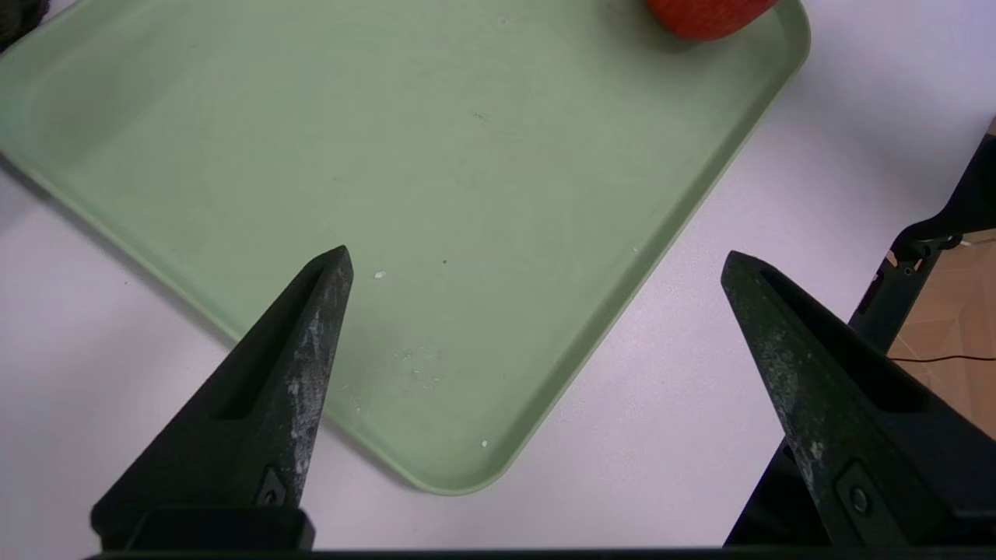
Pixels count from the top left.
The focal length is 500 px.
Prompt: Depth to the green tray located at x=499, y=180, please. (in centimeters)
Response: It's 26.2 centimetres away.

